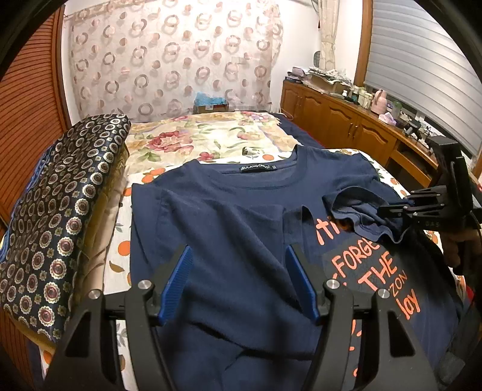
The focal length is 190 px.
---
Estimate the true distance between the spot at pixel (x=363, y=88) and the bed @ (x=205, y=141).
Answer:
approx 165 centimetres
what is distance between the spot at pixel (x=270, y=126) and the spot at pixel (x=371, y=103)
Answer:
Best guess: 102 centimetres.
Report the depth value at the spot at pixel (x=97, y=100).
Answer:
About 127 centimetres from the camera.
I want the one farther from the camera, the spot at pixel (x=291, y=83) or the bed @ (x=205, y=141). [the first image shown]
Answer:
That's the spot at pixel (x=291, y=83).
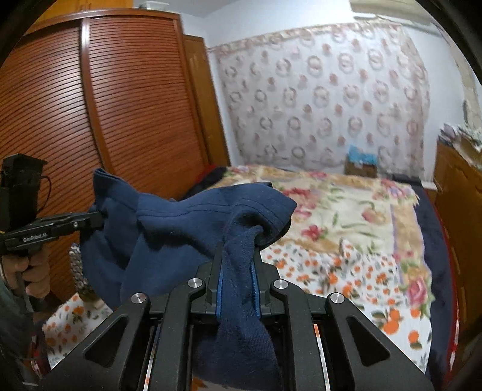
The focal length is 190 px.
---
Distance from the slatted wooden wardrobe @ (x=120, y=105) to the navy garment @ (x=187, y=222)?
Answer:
Somewhere around 97 centimetres.
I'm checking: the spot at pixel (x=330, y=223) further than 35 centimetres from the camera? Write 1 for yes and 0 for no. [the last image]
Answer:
1
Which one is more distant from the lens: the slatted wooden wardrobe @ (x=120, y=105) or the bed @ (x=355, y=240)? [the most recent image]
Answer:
The slatted wooden wardrobe, I'd say.
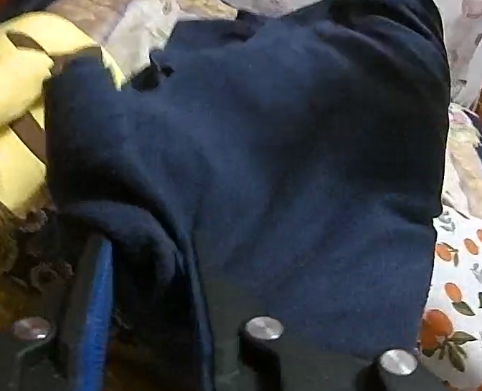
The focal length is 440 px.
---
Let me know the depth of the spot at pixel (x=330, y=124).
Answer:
19 centimetres, roughly.
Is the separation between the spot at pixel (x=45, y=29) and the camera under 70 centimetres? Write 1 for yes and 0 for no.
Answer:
1
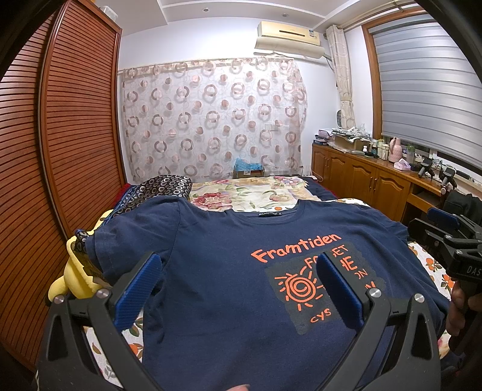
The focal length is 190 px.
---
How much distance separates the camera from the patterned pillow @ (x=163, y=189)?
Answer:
It's about 42 centimetres away.
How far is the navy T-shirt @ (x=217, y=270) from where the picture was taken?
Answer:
28 centimetres or so.
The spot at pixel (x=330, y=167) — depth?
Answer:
194 centimetres or so.
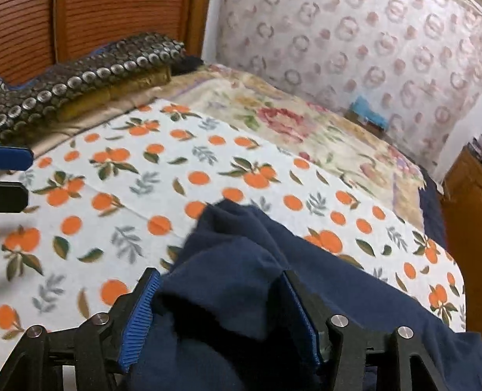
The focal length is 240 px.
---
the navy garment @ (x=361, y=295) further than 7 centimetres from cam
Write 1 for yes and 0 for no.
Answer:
1
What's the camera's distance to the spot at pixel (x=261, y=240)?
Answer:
I'd say 16 centimetres.
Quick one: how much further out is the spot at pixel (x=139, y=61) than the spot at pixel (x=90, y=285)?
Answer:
Approximately 13 centimetres.
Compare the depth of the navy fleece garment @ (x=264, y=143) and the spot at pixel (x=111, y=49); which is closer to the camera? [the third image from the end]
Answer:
That's the navy fleece garment @ (x=264, y=143).
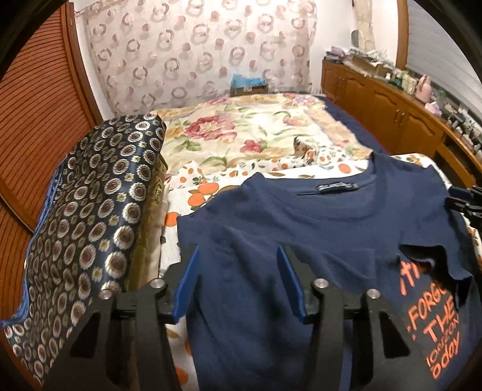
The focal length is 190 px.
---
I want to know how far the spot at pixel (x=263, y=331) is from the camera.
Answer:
Around 11 centimetres.
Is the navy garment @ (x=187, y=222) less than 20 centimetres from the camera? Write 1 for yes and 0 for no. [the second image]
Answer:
1
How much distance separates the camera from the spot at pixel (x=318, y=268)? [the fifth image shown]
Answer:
About 17 centimetres from the camera.
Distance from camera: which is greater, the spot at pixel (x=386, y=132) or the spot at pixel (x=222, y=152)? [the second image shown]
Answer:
That's the spot at pixel (x=222, y=152).
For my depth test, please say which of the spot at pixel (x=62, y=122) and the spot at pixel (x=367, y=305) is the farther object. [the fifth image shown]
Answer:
Probably the spot at pixel (x=62, y=122).
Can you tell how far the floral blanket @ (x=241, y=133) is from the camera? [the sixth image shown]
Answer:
Around 82 centimetres.
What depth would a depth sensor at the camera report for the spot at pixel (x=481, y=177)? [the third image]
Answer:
That's 114 centimetres.
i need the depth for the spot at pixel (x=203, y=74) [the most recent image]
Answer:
Close to 147 centimetres.
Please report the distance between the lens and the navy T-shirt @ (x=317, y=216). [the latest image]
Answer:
Looks like 18 centimetres.
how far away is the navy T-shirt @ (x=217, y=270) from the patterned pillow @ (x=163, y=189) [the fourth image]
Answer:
My estimate is 24 centimetres.
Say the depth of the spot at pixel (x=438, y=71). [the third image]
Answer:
23 centimetres, roughly.
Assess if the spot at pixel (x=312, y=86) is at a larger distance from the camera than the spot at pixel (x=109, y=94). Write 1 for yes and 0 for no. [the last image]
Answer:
1
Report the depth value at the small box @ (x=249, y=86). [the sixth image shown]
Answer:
Depth: 150 centimetres.
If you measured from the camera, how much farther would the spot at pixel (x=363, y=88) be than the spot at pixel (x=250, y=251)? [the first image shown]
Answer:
by 111 centimetres
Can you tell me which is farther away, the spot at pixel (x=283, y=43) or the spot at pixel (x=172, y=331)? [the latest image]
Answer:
The spot at pixel (x=283, y=43) is further.
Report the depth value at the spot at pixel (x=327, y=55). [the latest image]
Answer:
Roughly 140 centimetres.
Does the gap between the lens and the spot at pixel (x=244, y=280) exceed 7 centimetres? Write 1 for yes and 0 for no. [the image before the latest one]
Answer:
1
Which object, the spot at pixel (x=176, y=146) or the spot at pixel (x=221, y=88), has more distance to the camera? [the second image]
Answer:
The spot at pixel (x=221, y=88) is further.
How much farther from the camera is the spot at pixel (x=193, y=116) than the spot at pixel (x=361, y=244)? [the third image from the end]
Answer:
Something like 162 centimetres.
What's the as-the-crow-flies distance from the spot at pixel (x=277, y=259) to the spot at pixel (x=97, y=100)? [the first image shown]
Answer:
214 centimetres
